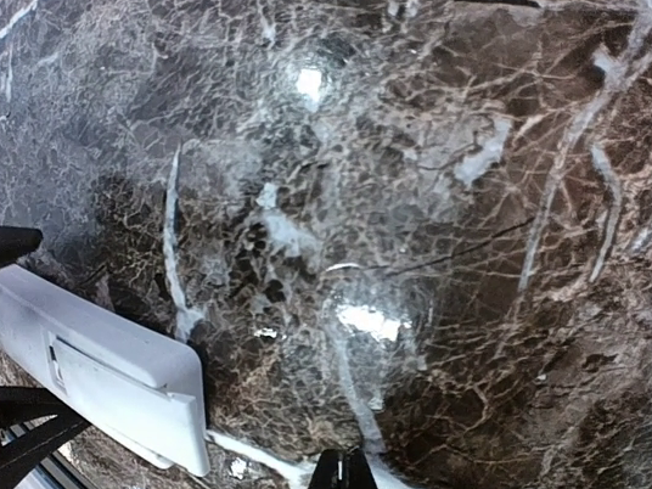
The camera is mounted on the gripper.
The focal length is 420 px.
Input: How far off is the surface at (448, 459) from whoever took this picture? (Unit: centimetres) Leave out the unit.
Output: 8.8
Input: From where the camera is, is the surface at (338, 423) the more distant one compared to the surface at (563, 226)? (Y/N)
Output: Y
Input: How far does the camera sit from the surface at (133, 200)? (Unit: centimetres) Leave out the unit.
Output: 11.6
